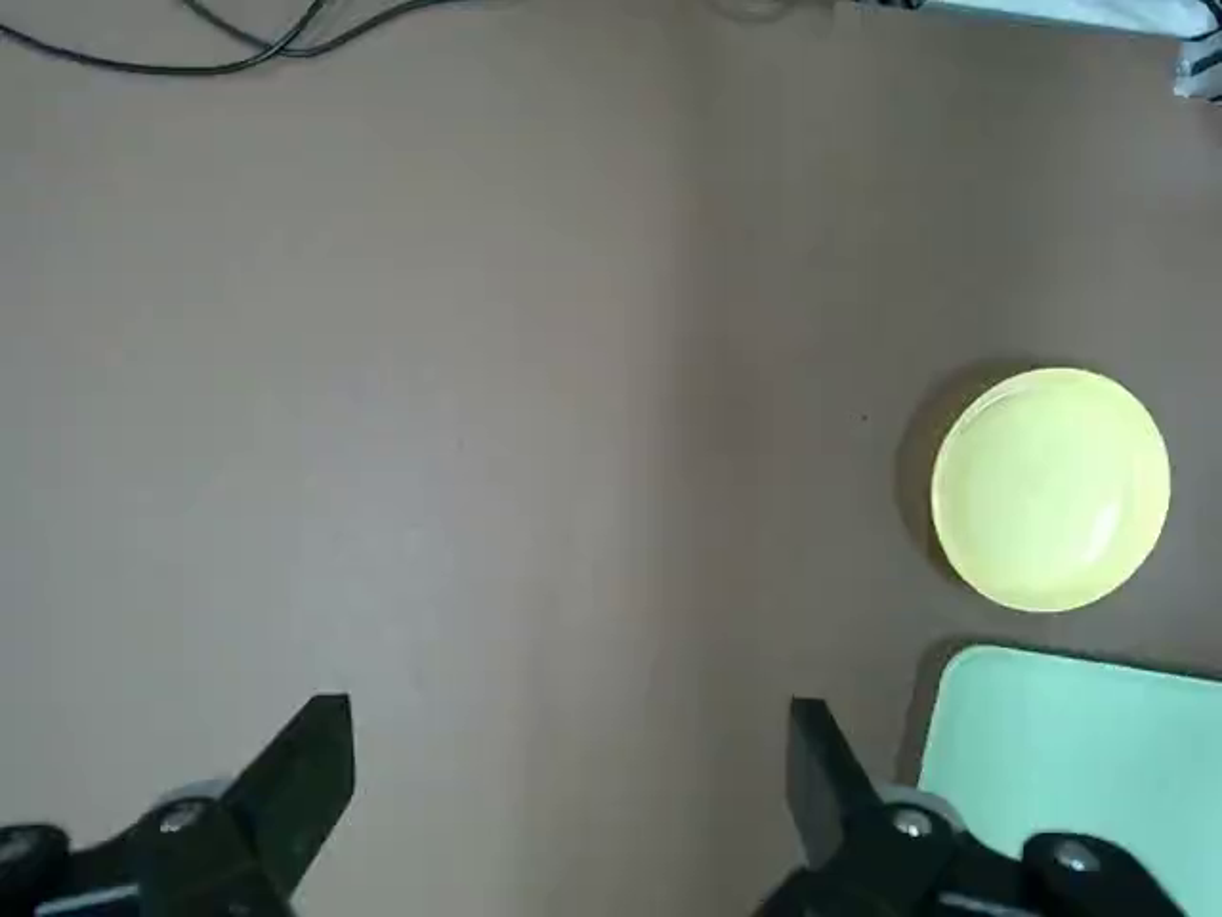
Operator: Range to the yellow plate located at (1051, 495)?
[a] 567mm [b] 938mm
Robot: a
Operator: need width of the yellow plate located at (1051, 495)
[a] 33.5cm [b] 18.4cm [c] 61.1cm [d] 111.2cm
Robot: b
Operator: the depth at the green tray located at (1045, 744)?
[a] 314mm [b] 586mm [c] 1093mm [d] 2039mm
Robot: b
